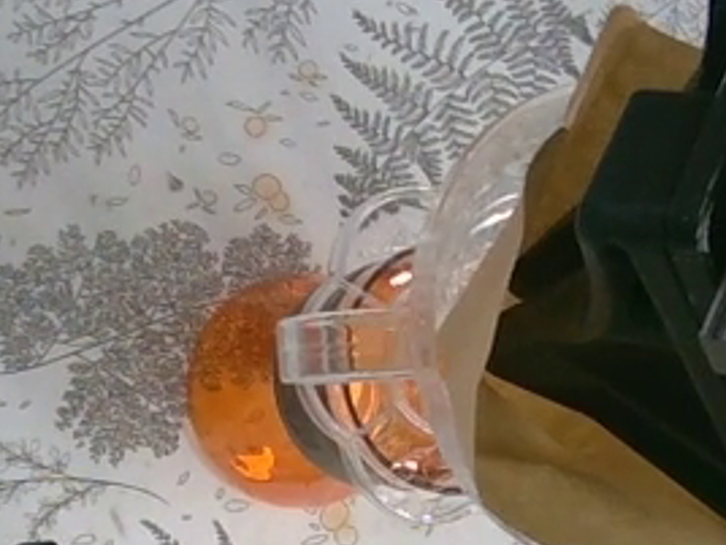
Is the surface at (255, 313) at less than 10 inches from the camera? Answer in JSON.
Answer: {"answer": false}
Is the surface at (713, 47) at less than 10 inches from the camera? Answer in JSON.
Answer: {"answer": true}
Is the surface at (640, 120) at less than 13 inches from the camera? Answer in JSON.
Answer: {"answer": true}
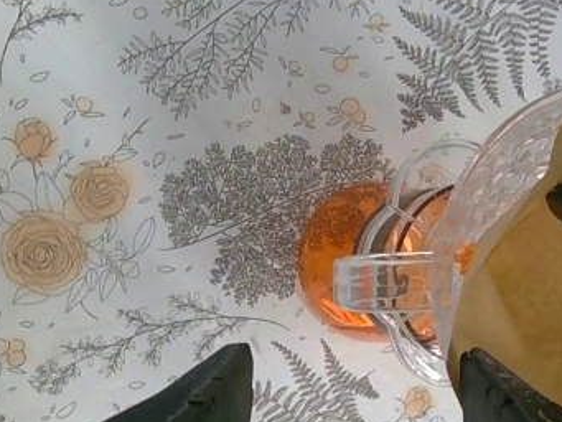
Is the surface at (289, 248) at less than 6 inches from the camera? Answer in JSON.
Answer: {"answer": false}
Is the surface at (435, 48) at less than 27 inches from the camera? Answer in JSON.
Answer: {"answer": true}
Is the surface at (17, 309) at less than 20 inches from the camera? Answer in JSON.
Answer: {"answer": true}
